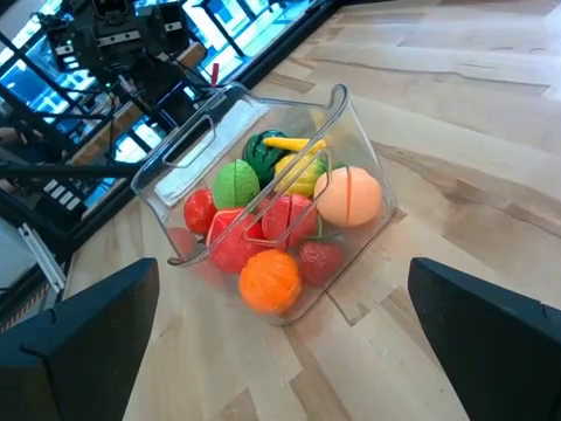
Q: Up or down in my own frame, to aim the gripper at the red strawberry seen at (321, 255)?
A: down
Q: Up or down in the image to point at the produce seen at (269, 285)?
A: down
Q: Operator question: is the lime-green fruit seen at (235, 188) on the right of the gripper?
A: nope
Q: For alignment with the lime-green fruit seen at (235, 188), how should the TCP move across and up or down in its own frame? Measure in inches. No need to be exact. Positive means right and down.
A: (-1, 2)
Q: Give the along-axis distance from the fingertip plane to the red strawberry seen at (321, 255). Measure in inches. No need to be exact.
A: 6
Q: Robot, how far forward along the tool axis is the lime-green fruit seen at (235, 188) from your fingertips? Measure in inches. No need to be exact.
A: 10
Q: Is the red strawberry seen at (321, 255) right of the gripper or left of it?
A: right
